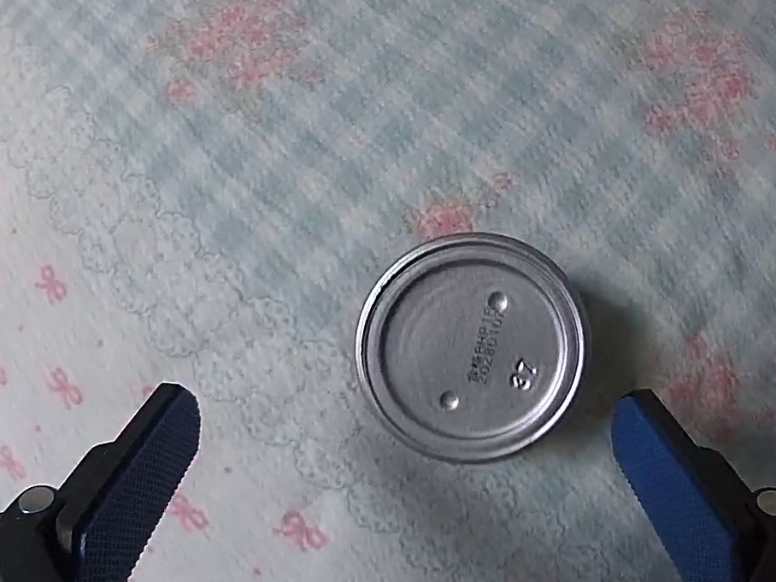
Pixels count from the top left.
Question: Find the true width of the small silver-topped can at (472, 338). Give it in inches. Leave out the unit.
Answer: 2.0

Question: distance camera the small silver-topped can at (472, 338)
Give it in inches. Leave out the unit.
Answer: 4.5

